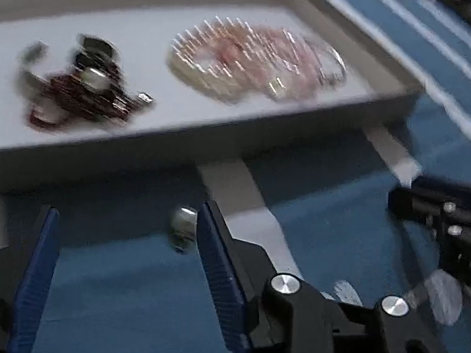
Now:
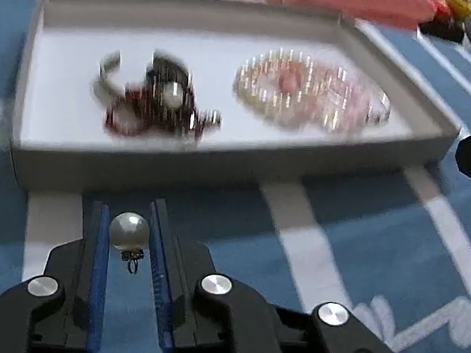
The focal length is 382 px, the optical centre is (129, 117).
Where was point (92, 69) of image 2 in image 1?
[16, 62]
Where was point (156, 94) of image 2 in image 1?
[79, 81]
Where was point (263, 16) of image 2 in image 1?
out of view
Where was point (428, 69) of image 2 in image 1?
[389, 25]
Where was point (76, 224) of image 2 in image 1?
[1, 226]
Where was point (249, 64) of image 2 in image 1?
[181, 38]
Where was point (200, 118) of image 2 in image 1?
[129, 101]
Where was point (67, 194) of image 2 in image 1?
out of view
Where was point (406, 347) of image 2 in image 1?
hidden
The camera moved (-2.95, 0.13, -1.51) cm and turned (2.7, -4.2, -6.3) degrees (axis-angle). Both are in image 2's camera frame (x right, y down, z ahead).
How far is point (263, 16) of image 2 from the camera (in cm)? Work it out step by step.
Match in image 1: out of view, so can't triangulate
Estimated depth: about 36.8 cm
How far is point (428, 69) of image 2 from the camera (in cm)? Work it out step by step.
Match in image 1: (389, 25)
Lens distortion: too large to triangulate
Estimated depth: about 38.5 cm
